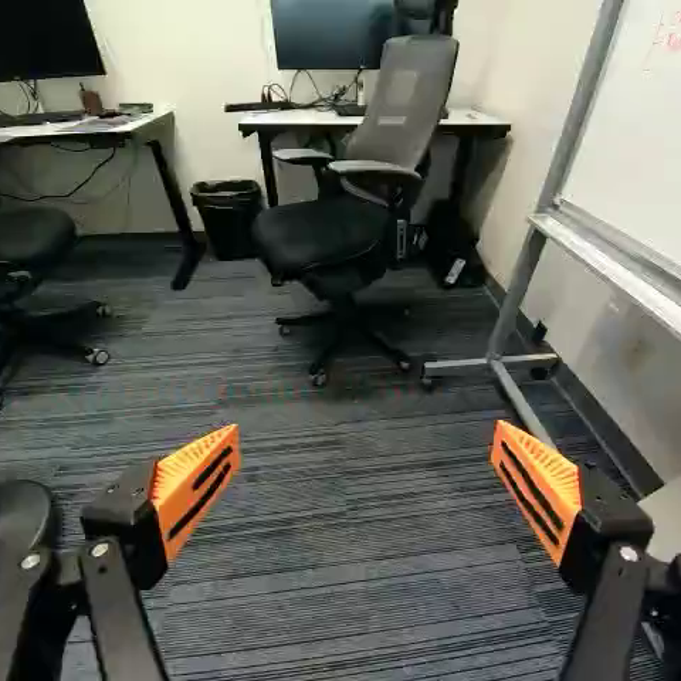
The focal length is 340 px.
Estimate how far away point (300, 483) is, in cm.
102.4
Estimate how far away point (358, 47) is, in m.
1.443
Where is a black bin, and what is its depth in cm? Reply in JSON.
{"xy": [227, 216], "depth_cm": 198.9}
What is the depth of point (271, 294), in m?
1.846
